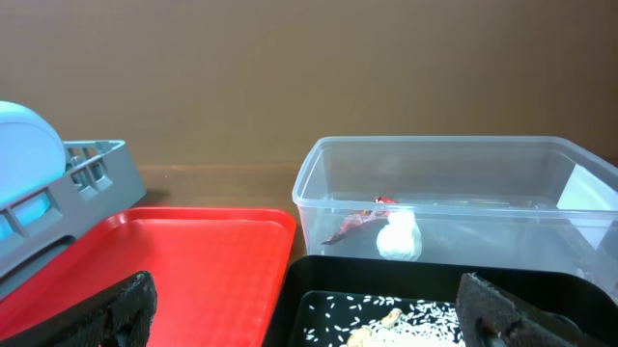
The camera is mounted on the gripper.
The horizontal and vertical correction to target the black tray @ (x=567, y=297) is 9 inches right and 6 inches down.
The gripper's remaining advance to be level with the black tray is 5 inches.
